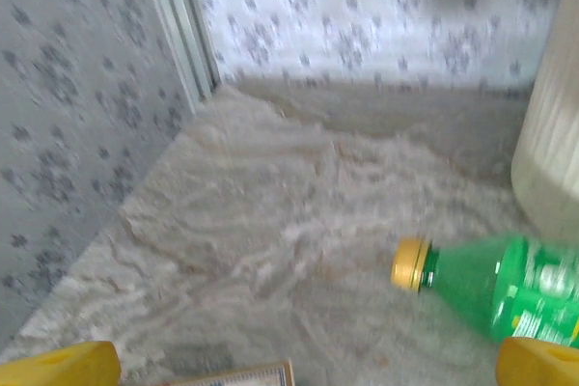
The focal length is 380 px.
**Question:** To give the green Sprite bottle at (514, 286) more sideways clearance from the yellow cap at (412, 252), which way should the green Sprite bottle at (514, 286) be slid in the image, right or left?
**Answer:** right

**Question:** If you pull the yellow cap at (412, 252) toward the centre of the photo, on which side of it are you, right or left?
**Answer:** left

